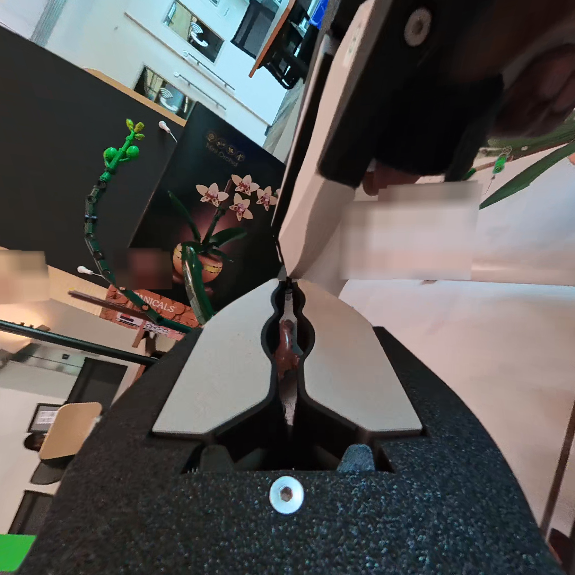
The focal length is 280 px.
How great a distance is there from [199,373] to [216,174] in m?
0.343

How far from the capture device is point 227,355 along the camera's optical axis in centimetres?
8.4

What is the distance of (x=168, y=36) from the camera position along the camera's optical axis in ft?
13.733

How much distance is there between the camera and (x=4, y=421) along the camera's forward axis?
11.930ft

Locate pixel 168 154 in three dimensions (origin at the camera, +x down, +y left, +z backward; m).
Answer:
(-0.211, 0.190, -0.457)

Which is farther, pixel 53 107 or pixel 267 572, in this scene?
pixel 53 107

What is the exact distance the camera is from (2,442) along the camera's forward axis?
3.602 meters

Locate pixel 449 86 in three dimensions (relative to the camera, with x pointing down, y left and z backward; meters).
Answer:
(-0.055, -0.044, -0.080)

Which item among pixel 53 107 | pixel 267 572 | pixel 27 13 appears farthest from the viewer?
pixel 27 13

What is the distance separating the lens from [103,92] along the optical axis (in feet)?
1.437

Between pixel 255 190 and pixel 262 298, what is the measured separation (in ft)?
1.036

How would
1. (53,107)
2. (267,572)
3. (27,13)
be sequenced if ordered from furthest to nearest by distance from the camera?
(27,13)
(53,107)
(267,572)

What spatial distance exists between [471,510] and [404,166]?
0.301 ft

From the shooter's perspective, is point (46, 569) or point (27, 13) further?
point (27, 13)

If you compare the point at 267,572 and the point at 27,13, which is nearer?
the point at 267,572

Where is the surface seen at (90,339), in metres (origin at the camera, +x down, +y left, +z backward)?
(0.739, 2.779, -3.878)

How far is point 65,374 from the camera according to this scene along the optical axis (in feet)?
14.364

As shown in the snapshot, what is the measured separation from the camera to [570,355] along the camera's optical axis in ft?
0.392

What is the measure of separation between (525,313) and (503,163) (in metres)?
0.108

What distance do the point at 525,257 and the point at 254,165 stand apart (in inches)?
13.00

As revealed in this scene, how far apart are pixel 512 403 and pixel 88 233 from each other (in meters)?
0.303

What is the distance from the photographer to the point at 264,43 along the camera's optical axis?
2.278 m

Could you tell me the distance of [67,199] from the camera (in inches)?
16.72
